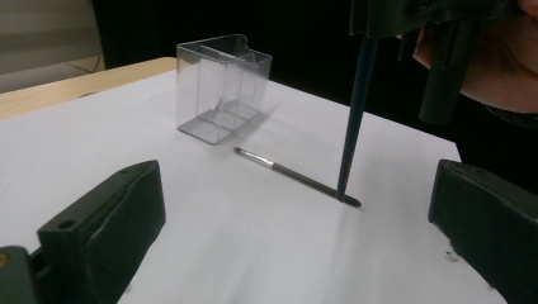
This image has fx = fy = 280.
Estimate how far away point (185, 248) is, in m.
0.204
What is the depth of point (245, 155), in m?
0.317
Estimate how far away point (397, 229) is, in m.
0.265
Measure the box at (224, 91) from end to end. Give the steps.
Physical size ≈ 13.2 cm
Endpoints: (224, 37), (224, 138)
Size in the image = 138 - 37 = 101 px
